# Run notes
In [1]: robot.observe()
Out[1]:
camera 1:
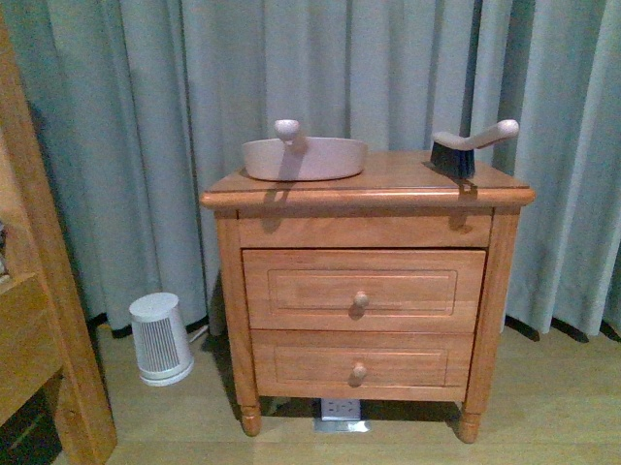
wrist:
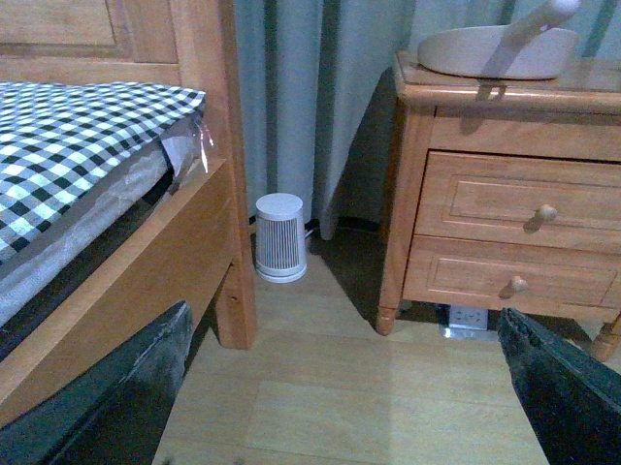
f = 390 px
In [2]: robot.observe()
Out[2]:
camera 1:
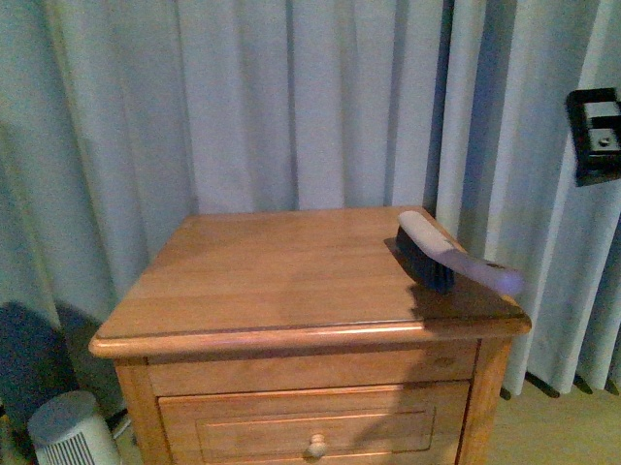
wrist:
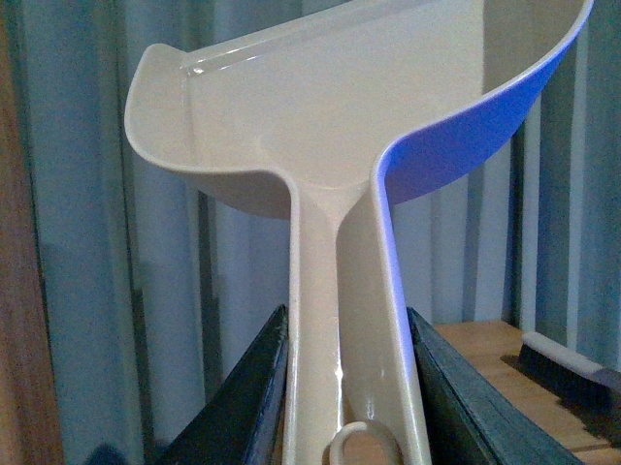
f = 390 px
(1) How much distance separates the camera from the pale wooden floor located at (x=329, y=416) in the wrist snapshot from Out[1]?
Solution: 0.646 m
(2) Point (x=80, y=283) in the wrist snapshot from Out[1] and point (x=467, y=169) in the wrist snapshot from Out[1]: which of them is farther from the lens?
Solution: point (x=467, y=169) in the wrist snapshot from Out[1]
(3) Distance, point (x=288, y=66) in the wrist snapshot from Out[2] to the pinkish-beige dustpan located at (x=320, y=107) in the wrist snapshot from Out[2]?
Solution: 0.039 m
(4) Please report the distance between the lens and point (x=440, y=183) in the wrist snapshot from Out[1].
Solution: 0.589 m
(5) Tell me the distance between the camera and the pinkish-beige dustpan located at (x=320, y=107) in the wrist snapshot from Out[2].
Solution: 0.216 m
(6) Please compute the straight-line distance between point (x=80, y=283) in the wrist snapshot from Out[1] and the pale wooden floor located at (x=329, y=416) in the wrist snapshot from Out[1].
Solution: 0.483 m
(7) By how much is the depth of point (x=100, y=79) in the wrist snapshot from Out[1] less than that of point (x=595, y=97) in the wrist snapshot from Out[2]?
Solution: 0.255 m
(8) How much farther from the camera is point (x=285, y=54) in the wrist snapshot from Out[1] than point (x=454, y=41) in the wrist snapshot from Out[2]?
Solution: 0.597 m
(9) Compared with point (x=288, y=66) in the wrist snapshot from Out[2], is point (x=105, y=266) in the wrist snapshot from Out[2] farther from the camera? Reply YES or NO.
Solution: YES
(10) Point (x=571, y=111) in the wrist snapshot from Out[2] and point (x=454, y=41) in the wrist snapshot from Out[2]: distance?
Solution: 0.705 m
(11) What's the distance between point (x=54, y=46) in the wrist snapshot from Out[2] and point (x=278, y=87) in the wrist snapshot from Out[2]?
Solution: 0.619 m
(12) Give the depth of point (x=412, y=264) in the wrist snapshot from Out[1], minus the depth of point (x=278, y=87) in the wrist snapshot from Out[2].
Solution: 0.448 m
